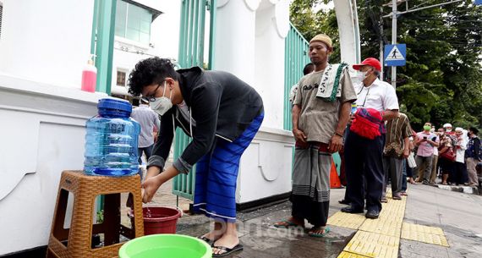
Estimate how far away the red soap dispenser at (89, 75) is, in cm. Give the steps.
Edge pixels: (90, 54), (88, 92)
Actual size ≈ 26.4 cm
Size in pixels = √((90 − 88)² + (92 − 54)²) = 38 px
Focal length ≈ 300 px
Distance = focal length × actual size / size in pixels = 300 × 26.4 / 38 = 208.4 cm
